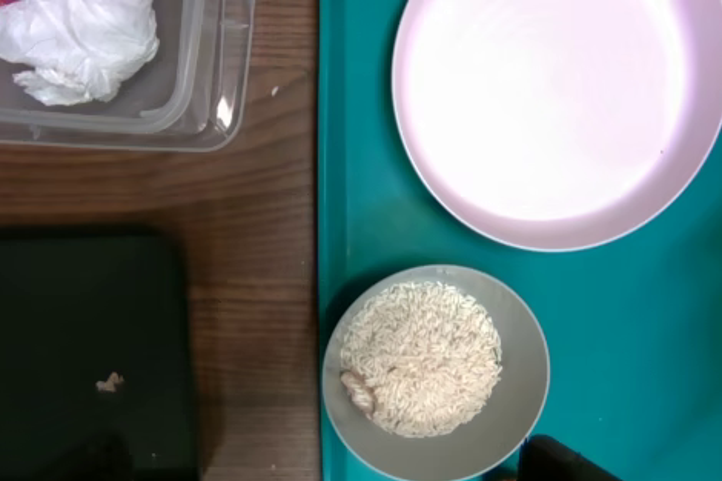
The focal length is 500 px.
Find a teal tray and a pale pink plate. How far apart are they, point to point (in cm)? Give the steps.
Teal tray: at (644, 301), depth ≈ 30.9 cm
Pale pink plate: at (563, 94), depth ≈ 28.5 cm
Offset in the image plane ≈ 13.5 cm
Depth offset = 30.9 − 28.5 = 2.4 cm
Distance = √(offset in the image plane² + depth offset²) = √(13.5² + 2.4²) = 13.7 cm
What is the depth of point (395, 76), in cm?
26.8
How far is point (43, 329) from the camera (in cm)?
29.2
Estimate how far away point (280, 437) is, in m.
0.314
